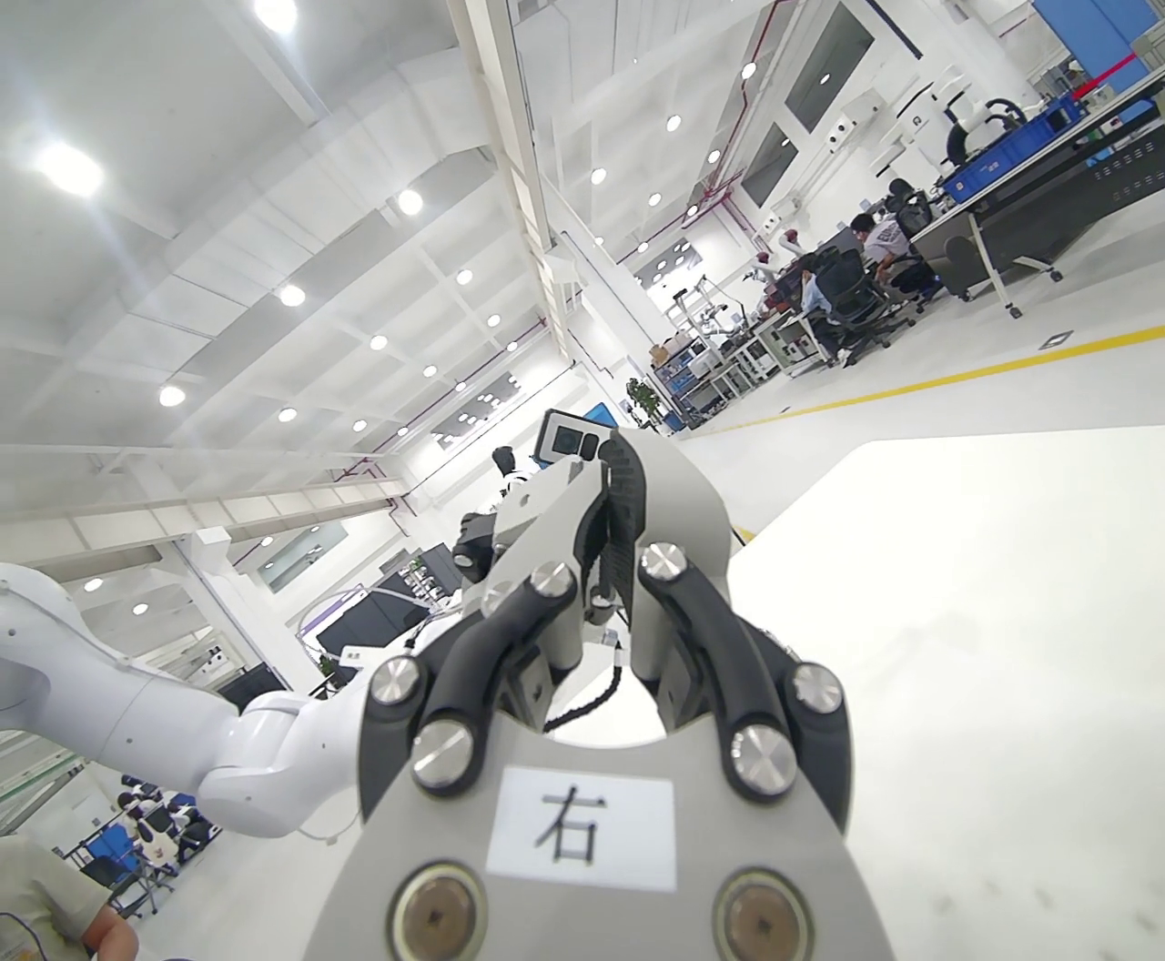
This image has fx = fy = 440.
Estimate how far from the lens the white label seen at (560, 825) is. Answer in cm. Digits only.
5.4

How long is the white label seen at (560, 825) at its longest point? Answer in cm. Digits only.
2.4

